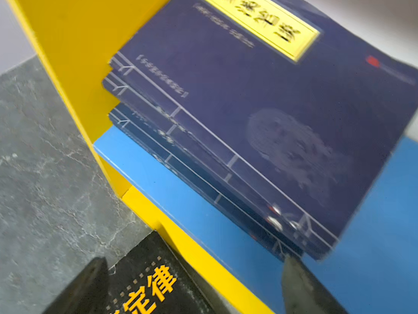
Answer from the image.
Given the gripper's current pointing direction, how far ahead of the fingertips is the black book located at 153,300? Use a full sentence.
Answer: Along where the gripper points, the separation between its tips and the black book located at 153,300 is 103mm.
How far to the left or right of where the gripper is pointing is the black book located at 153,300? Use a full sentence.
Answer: Measured left/right from the fingertips, the black book located at 153,300 sits 40mm left.
